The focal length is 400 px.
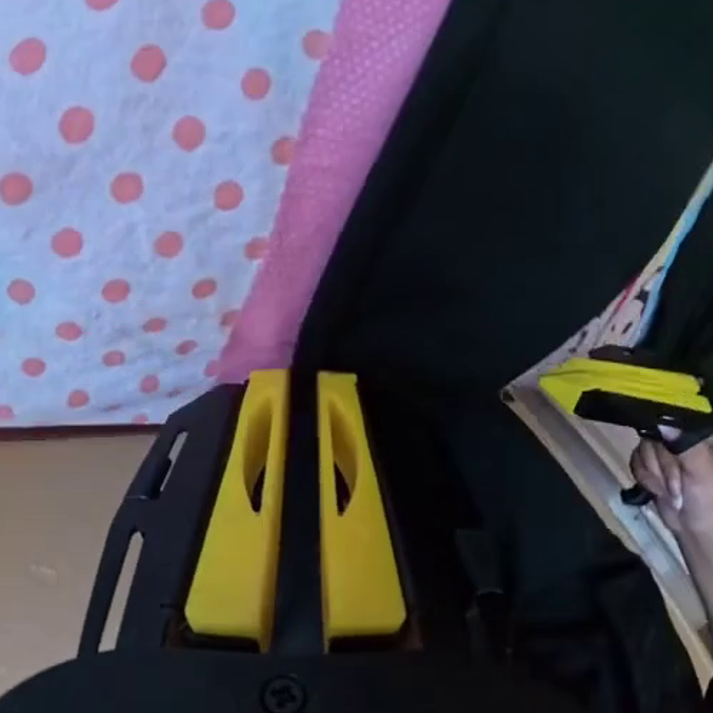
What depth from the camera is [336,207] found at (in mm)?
126

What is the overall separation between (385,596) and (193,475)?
0.048 m

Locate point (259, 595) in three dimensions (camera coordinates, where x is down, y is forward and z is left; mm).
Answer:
(42, 61, 16)

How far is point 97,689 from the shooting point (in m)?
0.036

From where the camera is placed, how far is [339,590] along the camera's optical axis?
64 millimetres

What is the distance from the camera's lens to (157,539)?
66mm

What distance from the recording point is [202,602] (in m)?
0.058

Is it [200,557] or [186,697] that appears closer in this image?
[186,697]

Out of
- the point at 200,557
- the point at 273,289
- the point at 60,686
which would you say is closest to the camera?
the point at 60,686

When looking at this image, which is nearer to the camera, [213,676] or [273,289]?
[213,676]

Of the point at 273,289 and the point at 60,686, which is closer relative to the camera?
the point at 60,686

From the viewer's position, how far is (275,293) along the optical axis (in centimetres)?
13.8

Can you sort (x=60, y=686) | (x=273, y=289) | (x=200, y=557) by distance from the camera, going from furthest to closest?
(x=273, y=289) → (x=200, y=557) → (x=60, y=686)

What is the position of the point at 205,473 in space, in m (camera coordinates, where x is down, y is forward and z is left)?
(0.026, 0.081, 0.033)

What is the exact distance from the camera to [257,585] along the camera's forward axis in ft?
0.206

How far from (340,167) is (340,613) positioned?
117 millimetres

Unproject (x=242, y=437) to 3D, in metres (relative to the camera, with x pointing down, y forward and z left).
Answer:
(0.020, 0.093, 0.027)

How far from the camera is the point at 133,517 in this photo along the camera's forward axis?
0.069m

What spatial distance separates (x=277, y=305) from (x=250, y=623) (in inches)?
4.22

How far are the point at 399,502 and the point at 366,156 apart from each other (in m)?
0.101

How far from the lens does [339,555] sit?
70mm

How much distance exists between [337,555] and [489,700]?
3.7cm
